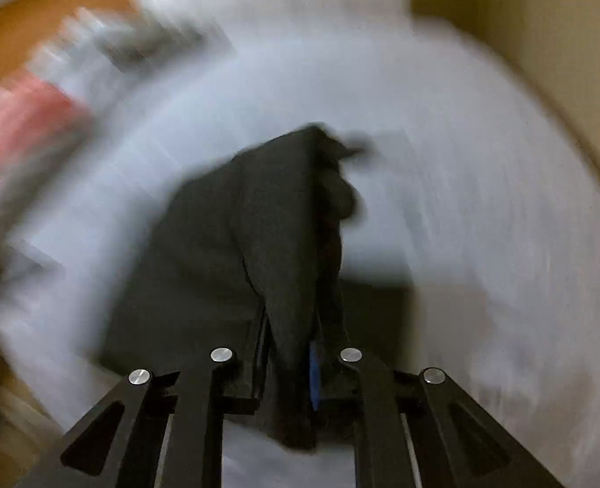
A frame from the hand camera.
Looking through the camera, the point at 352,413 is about 7 cm away.
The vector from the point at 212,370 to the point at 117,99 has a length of 95 cm.
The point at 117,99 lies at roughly 64 cm from the camera.
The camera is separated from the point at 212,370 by 7 cm.
